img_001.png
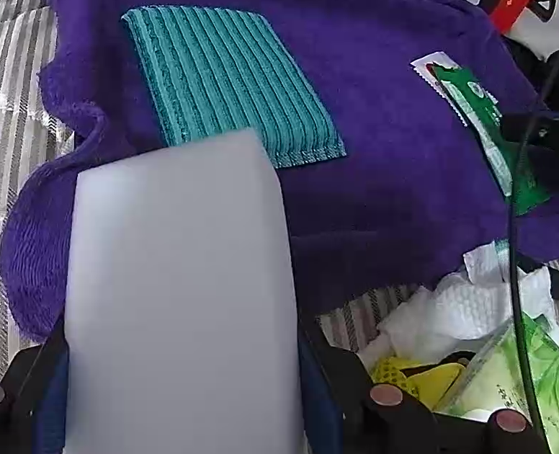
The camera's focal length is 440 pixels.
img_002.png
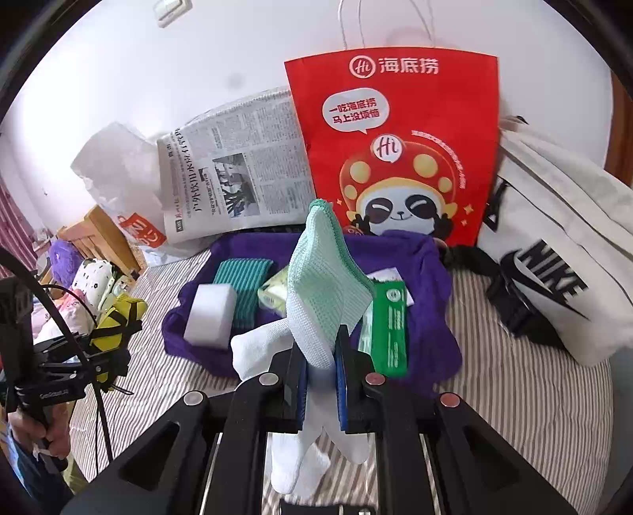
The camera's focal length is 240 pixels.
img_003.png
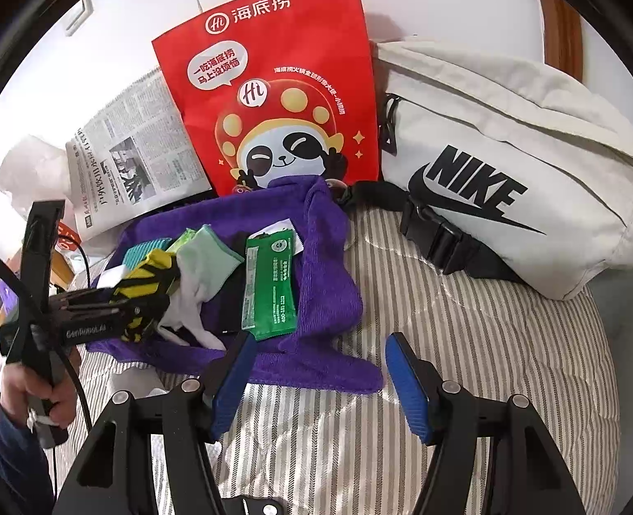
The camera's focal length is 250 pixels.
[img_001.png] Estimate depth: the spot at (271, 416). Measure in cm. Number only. 8.9
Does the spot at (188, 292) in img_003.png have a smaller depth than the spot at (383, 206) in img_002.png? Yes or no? yes
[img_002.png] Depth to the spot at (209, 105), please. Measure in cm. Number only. 32.9
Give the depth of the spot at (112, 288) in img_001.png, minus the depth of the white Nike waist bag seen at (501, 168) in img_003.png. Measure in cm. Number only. -5.8
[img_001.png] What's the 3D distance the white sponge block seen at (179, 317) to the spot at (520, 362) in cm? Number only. 14.1
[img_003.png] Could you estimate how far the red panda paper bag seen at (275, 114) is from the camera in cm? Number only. 24.3
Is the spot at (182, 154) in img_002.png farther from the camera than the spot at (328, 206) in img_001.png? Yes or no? yes
